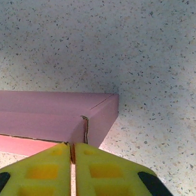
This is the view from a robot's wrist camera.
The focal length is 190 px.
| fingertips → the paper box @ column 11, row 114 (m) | 0.06 |
